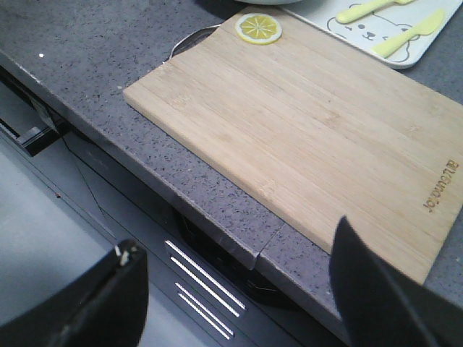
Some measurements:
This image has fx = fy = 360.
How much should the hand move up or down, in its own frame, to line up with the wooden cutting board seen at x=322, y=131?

Down by 24mm.

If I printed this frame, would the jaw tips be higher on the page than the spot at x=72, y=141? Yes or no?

No.

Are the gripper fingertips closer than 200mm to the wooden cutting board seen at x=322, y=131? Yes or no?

No.

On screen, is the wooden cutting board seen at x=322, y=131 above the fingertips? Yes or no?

Yes.

